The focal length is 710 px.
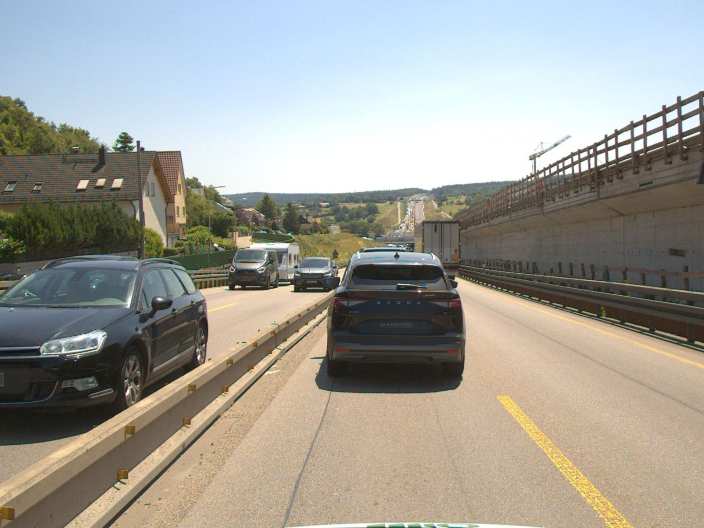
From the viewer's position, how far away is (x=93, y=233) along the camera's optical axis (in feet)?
149

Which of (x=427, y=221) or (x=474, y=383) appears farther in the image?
(x=427, y=221)

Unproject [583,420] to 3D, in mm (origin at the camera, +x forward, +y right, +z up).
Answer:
(6849, 2262, -1461)

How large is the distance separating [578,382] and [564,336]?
218 inches

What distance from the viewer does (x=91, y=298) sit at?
386 inches

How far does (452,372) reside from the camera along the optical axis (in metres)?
8.99

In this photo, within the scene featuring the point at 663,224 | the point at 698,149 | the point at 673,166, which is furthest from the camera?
the point at 663,224

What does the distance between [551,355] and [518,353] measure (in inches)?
20.4

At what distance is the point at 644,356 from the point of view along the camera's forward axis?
11.4 metres

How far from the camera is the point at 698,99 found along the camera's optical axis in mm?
18704

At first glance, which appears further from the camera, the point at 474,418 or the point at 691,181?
the point at 691,181

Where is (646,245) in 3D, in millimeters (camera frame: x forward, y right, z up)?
(26026, 10967, 670)

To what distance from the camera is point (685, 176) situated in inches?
796

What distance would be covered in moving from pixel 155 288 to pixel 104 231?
40.4 metres

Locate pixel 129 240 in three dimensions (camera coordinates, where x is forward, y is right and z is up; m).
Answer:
(51.46, -15.83, 1.60)

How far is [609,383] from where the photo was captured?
8.85 m

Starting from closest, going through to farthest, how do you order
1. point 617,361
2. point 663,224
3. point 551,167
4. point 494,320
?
point 617,361
point 494,320
point 663,224
point 551,167

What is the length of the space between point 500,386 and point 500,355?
2816 mm

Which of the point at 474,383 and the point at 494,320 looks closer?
the point at 474,383

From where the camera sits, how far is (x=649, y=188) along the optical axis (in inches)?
902

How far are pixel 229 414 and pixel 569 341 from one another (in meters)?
8.21

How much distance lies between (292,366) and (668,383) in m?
5.06

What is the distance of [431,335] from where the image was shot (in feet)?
27.6
